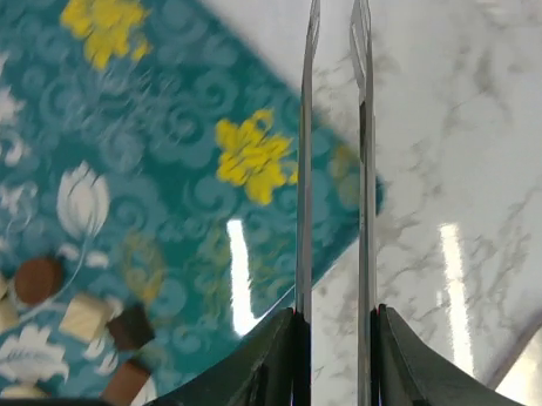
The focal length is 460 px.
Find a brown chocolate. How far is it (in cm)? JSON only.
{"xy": [36, 281], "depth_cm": 30.1}
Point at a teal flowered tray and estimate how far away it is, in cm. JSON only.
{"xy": [128, 136], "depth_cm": 30.6}
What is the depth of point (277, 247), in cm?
32.2
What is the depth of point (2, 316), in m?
0.312
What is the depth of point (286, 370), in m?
0.118
